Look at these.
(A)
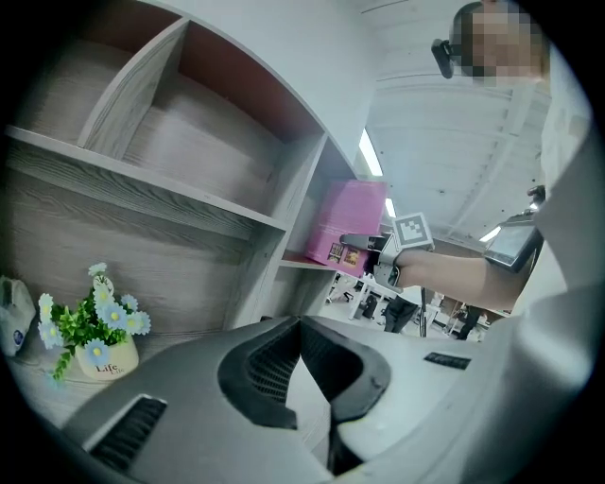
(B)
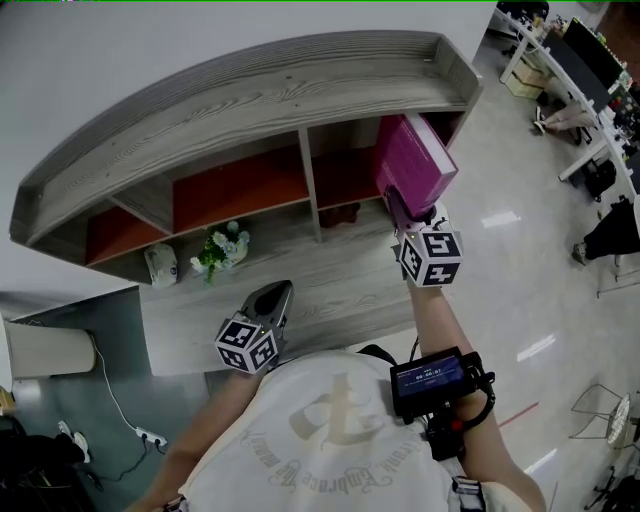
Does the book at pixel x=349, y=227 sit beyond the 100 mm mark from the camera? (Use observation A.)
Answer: yes
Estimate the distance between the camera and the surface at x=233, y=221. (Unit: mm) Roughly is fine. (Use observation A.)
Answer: 293 mm
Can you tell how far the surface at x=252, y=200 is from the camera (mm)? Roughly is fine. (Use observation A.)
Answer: 324 mm
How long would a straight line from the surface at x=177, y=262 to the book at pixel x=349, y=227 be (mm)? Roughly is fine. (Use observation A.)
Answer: 400 mm
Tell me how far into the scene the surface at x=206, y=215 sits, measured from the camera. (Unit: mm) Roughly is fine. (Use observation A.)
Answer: 248 mm
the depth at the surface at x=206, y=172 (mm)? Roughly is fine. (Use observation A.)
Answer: 233 mm
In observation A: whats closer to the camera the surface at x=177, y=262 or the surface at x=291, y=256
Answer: the surface at x=177, y=262
